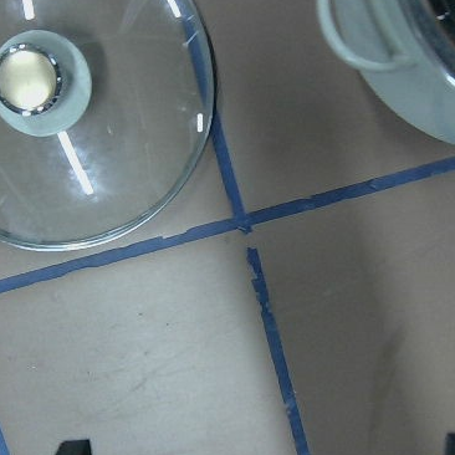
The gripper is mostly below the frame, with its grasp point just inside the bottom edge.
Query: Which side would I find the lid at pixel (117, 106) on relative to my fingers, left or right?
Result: left
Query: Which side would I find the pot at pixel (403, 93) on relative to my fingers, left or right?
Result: right
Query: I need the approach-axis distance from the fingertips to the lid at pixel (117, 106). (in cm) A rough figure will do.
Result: 28cm
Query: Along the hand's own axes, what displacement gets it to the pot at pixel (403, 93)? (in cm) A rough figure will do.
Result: right: 10cm, up: 13cm and forward: 20cm
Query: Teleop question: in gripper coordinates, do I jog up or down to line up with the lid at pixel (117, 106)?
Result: up
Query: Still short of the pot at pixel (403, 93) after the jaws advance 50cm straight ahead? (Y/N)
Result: N
